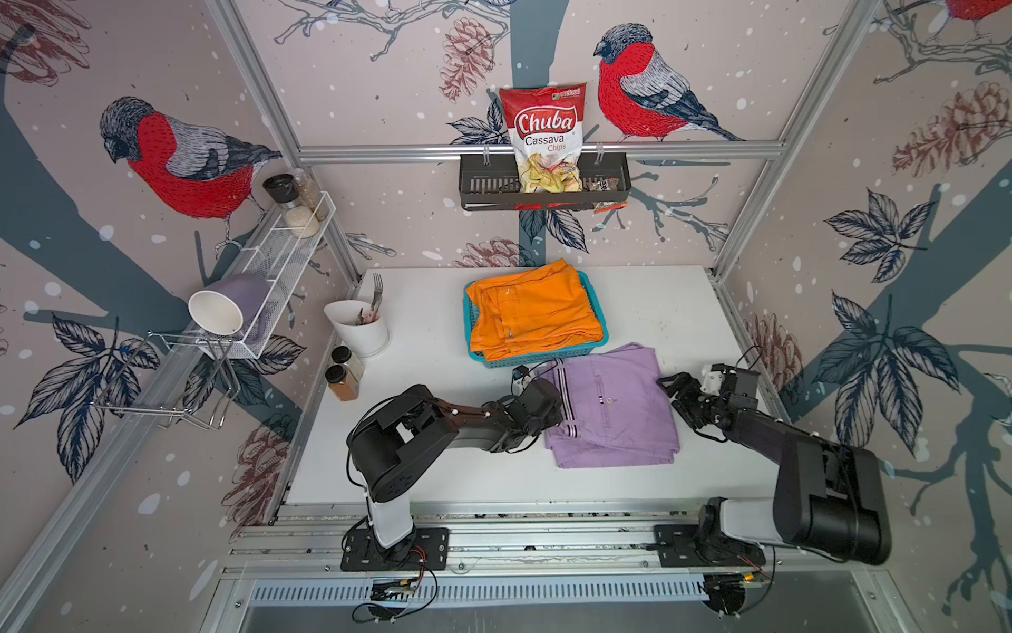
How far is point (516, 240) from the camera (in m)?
1.20
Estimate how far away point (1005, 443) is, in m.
0.54
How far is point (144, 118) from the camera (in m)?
0.60
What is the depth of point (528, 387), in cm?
73.0
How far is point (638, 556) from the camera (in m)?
0.74
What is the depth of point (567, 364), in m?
0.99
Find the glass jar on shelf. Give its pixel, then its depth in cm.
(309, 193), 86.6 cm
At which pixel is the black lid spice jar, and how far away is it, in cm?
(283, 188), 79.5 cm
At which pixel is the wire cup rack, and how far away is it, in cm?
(175, 379), 59.5 cm
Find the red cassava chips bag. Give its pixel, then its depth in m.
(544, 123), 0.815 m
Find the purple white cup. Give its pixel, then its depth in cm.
(226, 306), 61.8 cm
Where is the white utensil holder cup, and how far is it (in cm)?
(371, 339), 99.0 cm
